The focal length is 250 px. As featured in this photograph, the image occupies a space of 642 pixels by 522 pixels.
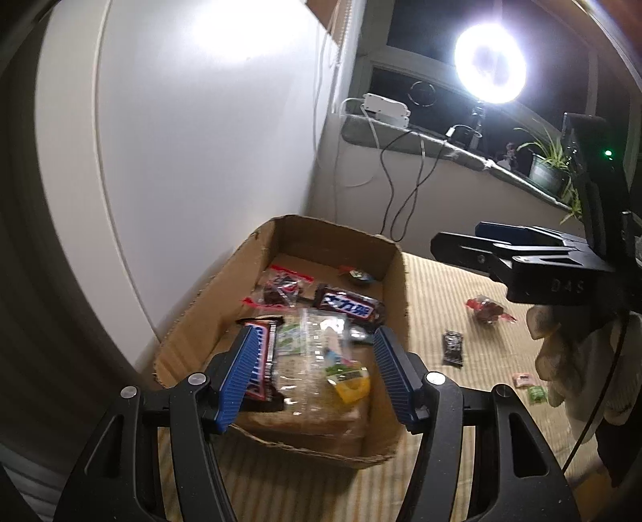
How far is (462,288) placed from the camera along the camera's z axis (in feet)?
1.16

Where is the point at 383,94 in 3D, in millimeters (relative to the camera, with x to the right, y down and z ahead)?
(381, -969, 1107)

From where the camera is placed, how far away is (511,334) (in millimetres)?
286

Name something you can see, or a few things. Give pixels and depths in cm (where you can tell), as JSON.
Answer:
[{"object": "red-wrapped sweet", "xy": [488, 309], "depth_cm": 28.2}, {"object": "clear-wrapped sandwich", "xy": [321, 361]}]

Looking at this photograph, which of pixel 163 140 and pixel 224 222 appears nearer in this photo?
pixel 163 140

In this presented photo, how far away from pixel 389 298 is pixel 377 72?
1.36 metres

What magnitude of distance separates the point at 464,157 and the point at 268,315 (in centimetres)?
65.1

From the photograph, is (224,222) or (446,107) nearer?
(224,222)

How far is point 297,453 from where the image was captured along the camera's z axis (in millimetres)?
108

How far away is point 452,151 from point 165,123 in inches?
26.18

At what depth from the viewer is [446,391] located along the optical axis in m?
0.06

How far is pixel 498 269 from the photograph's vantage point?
9.9cm

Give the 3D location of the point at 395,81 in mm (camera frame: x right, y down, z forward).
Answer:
(444, -1031, 1040)

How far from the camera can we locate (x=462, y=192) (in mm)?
593

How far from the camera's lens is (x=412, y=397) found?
2.68 inches

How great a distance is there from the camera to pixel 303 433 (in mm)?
142

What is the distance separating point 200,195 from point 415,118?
1.43 m

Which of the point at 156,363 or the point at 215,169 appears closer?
the point at 156,363
